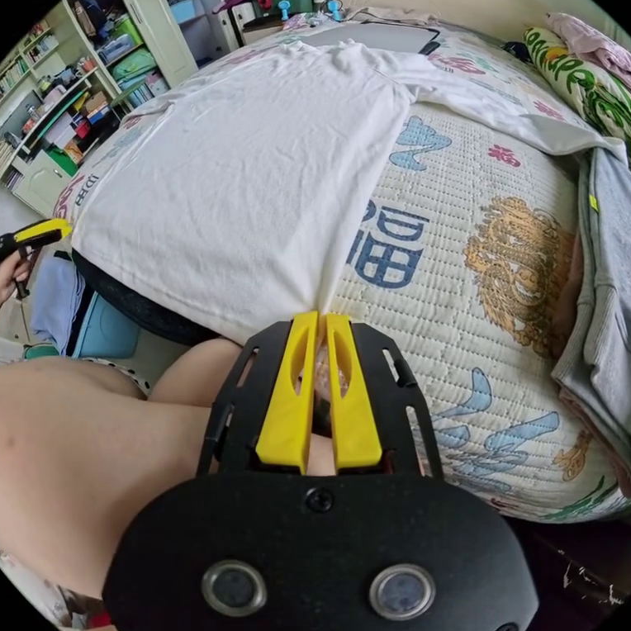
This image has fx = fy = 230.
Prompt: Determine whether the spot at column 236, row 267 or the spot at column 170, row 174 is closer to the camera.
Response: It looks like the spot at column 236, row 267 is nearer.

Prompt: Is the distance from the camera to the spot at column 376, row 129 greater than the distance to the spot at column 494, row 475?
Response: yes

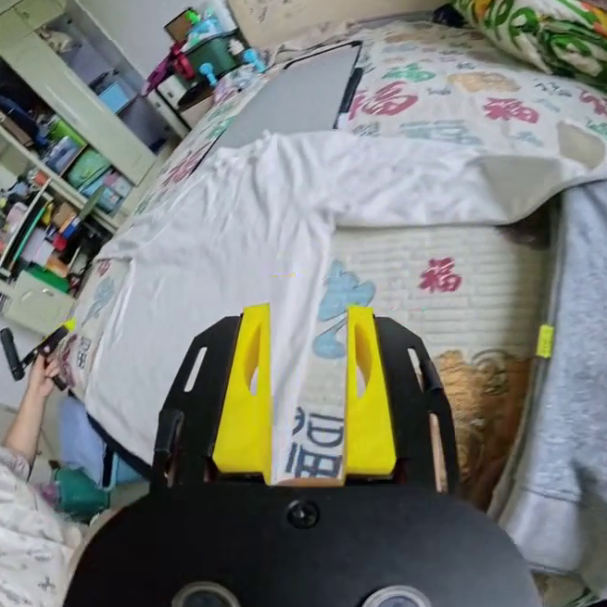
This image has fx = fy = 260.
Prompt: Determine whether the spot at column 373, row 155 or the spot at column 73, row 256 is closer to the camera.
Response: It looks like the spot at column 373, row 155 is nearer.

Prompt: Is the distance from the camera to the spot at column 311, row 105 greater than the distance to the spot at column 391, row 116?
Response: yes

